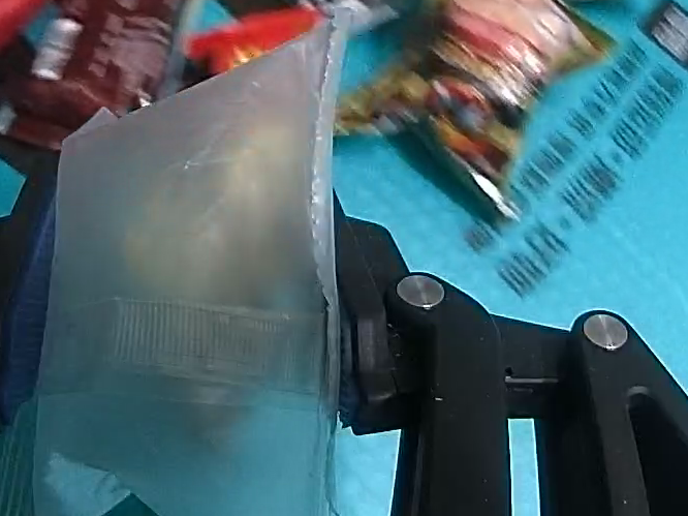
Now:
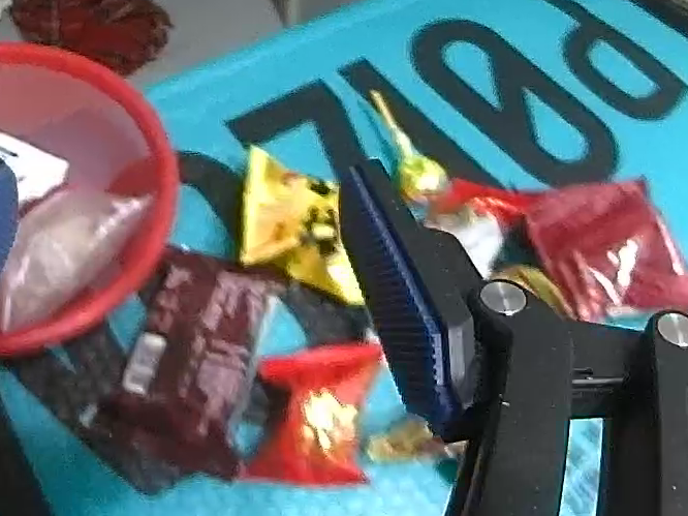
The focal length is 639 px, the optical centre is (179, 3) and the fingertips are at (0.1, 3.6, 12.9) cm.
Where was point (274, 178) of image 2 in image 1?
out of view
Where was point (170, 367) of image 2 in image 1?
[84, 48]
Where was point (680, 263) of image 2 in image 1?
out of view
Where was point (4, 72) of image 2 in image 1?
out of view
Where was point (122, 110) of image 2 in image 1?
out of view
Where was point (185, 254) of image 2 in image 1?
out of view
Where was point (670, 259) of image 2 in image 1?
out of view
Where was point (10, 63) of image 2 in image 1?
out of view
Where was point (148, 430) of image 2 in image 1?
[65, 127]
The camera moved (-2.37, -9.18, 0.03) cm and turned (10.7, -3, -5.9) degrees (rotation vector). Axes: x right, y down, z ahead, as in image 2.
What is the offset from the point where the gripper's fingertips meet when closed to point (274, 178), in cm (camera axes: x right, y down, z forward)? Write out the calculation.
Same point in image 1: out of view, so can't triangulate
Estimated depth ≈ 30.8 cm
Right of the camera ≈ 4.7 cm
Down from the camera ≈ 8.7 cm
Offset = (right, down, depth) − fingertips = (4.7, 8.7, 30.8) − (0.1, 3.6, 12.9) = (4.6, 5.1, 17.9) cm
If I closed now, would that point be between the fingertips? no
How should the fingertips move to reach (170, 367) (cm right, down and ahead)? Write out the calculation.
Same point in image 1: (84, 48)
Lens distortion: too large to triangulate
Estimated depth ≈ 23.1 cm
Right of the camera ≈ -0.4 cm
Down from the camera ≈ 14.9 cm
Offset = (right, down, depth) − fingertips = (-0.4, 14.9, 23.1) − (0.1, 3.6, 12.9) = (-0.5, 11.3, 10.2) cm
If I closed now, would that point be between the fingertips? no
